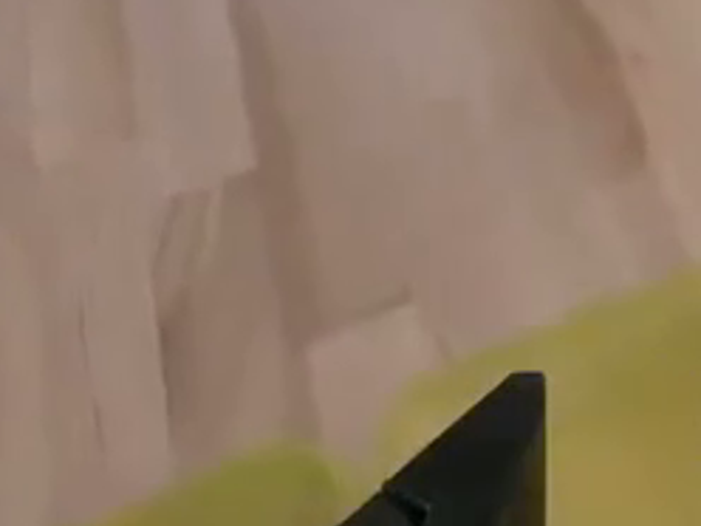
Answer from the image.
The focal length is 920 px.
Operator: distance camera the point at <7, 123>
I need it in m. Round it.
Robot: Roughly 0.42 meters
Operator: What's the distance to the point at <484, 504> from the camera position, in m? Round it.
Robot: Roughly 0.07 meters
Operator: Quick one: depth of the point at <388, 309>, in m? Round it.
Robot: Roughly 0.32 meters
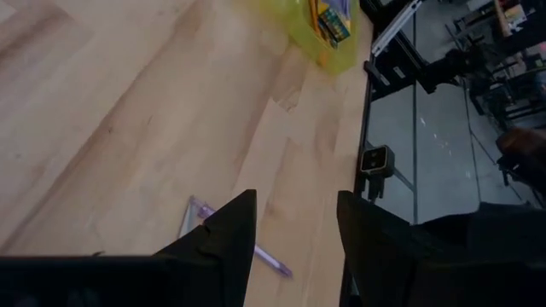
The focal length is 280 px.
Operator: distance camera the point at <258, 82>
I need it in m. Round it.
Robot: Roughly 0.37 meters
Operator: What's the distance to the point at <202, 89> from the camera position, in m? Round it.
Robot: Roughly 0.31 meters
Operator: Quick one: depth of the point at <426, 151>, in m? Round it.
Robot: Roughly 3.06 meters
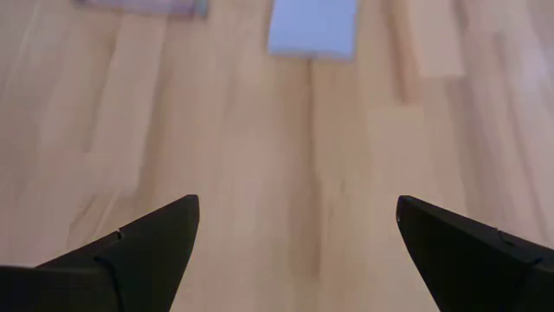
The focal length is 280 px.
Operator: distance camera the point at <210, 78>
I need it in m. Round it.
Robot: Roughly 0.25 meters
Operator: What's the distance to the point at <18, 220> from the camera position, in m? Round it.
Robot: Roughly 0.21 meters
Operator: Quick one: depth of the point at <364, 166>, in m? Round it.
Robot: Roughly 0.22 meters
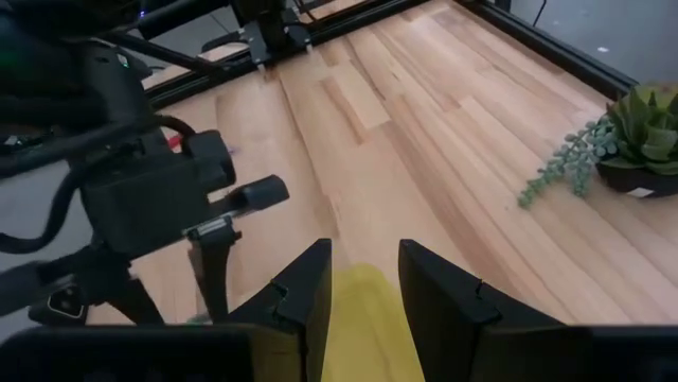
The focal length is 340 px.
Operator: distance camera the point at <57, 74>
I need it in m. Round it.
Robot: Roughly 0.18 meters
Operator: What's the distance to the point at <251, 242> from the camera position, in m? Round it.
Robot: Roughly 0.44 meters
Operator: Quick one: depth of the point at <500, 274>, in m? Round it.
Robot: Roughly 0.34 meters
